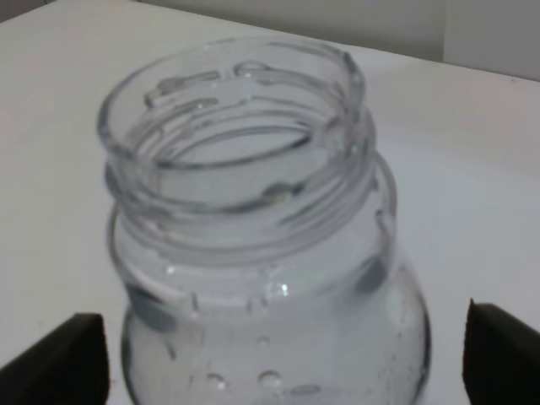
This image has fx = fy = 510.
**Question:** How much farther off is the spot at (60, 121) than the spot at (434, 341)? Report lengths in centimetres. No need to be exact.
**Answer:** 17 centimeters

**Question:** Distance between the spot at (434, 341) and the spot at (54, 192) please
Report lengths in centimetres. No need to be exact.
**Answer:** 25 centimeters

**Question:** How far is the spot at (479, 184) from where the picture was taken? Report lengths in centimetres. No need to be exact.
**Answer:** 31 centimeters

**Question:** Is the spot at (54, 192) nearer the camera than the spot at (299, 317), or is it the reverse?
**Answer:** the spot at (299, 317)

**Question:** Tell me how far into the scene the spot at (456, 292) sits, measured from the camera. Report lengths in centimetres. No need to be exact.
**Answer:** 25 centimeters

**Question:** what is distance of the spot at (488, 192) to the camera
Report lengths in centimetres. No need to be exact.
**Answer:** 30 centimeters

